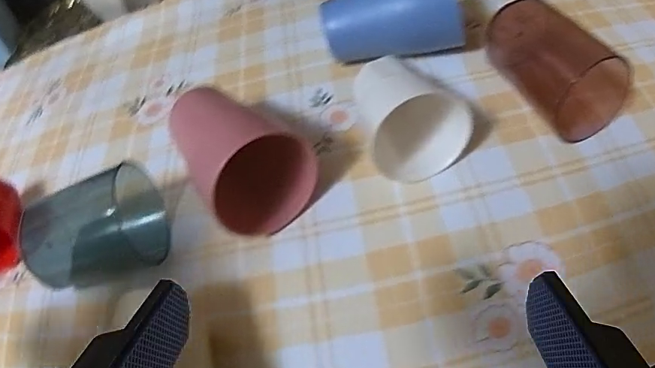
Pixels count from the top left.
<question>In the robot's view, is the white cup at 418,128 narrower than 4 inches?
1. Yes 2. No</question>
<answer>1. Yes</answer>
<question>Quick one: in the image, is the translucent brown tumbler at 563,70 right of the matte pink cup at 255,171 or left of it?
1. left 2. right</question>
<answer>2. right</answer>
<question>When the white cup at 418,128 is moved to the matte pink cup at 255,171, does it go right or left in the photo?
1. right 2. left</question>
<answer>2. left</answer>
<question>Looking at the frame, which way is the white cup at 418,128 from the translucent brown tumbler at 563,70, up or down?
1. up 2. down</question>
<answer>2. down</answer>
